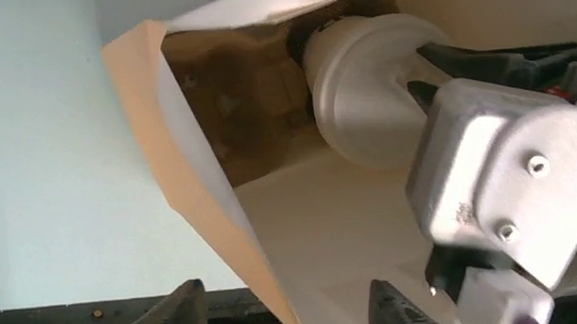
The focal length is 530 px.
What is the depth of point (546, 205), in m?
0.136
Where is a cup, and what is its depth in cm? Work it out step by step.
Position in the image: (365, 85)
Edges: (369, 166), (379, 16)
Size in the image = √((379 - 369)² + (166 - 16)²) = 150 px
True size ≈ 8.4 cm
Distance from the camera = focal length × true size / size in the image = 530 × 8.4 / 150 = 29.7 cm
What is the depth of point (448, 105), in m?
0.143
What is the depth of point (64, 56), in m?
0.365
